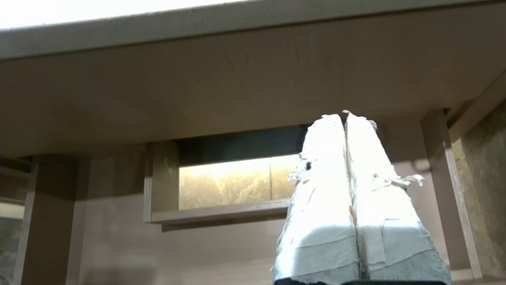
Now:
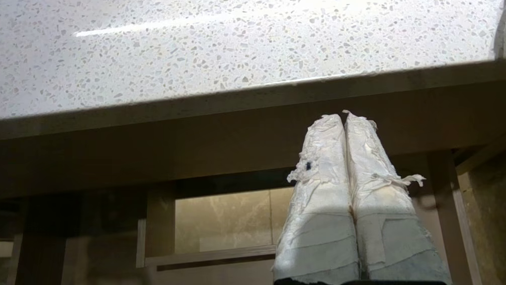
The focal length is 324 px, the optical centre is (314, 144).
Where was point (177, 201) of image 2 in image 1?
[181, 168]
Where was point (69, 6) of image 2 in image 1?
out of view
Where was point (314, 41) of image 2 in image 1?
out of view
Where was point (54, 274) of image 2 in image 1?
[64, 235]
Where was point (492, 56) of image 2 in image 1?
out of view
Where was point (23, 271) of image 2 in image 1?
[36, 228]
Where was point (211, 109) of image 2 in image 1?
[219, 23]
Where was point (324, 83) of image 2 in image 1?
out of view
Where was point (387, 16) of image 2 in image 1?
out of view
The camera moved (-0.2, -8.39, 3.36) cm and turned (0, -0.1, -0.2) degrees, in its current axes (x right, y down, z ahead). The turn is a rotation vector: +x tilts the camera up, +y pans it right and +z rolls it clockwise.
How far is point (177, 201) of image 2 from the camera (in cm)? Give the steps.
In image 1: (181, 168)
Lens distortion: small
With the camera's turn undone = (181, 168) rotated by (0, 0.1, 0.2) degrees = (182, 168)
Disparity in y = 168 - 201 = -33 px
Pixels from centre = 168 - 144 = 24 px
Depth = (focal length * move down - pixels from centre * move ahead) / disparity = (324 * (-8.39) - 24 * 3.36) / (-33) = (-2718.36 - 80.64) / (-33) = -2799 / (-33) = 84.8 cm
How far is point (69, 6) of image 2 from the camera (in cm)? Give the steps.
In image 1: out of view, so can't triangulate
Depth ≈ 28.2 cm
